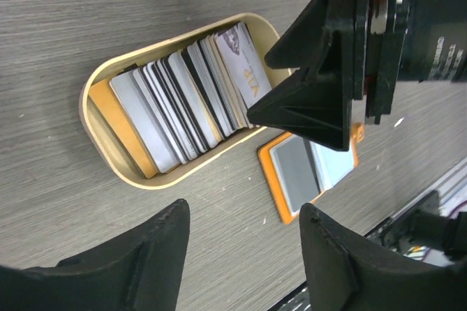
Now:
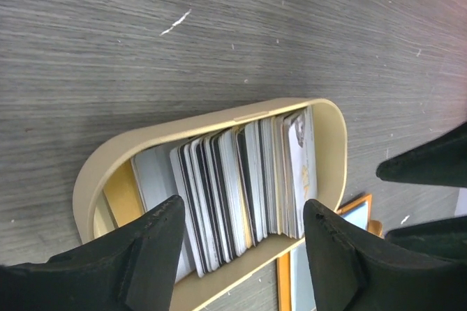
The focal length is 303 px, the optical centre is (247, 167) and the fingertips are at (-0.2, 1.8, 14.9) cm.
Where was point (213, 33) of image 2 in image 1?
out of view
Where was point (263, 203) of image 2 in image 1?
[221, 106]
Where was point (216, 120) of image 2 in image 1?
[157, 43]
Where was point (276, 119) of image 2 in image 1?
[212, 37]
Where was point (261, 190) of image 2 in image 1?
[217, 96]
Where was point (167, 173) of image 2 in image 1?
[136, 90]
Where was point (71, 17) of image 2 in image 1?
out of view
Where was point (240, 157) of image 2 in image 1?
[189, 71]
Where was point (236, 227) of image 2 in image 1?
[203, 125]
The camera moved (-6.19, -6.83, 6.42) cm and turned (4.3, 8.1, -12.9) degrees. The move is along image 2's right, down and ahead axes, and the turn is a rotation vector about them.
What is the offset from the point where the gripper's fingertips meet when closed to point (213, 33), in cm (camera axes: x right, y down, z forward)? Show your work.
Same point in image 1: out of view, so can't triangulate
Depth ≈ 18.9 cm
Right of the camera = (x − centre x) × depth / focal length = (213 − 247) × 18.9 / 303 = -2.1 cm
Down from the camera = (y − centre y) × depth / focal length = (33 − 167) × 18.9 / 303 = -8.4 cm
From the fingertips = (right, down, depth) − fingertips = (-2.1, -8.4, 18.9) − (-0.2, 1.8, 14.9) = (-1.9, -10.2, 4.0) cm
Between the fingers? no
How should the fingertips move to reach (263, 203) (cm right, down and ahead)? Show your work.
Same point in image 1: (221, 106)
Lens distortion: small
Without the rotation = (221, 106) rotated by (-4.3, -8.1, 12.9) degrees = (190, 119)
Shift in y = 119 − 203 = -84 px
Pixels from centre = 119 − 167 = -48 px
Depth = (focal length × move down − pixels from centre × move ahead) / shift = (303 × (-6.83) − (-48) × 6.42) / (-84) = (-2069.49 − (-308.16)) / (-84) = -1761.33 / (-84) = 21.0 cm
Right of the camera = (x − centre x) × depth / focal length = (263 − 247) × 21.0 / 303 = 1.1 cm
Down from the camera = (y − centre y) × depth / focal length = (203 − 167) × 21.0 / 303 = 2.5 cm
From the fingertips = (right, down, depth) − fingertips = (1.1, 2.5, 21.0) − (-0.2, 1.8, 14.9) = (1.3, 0.7, 6.1) cm
Between the fingers? no
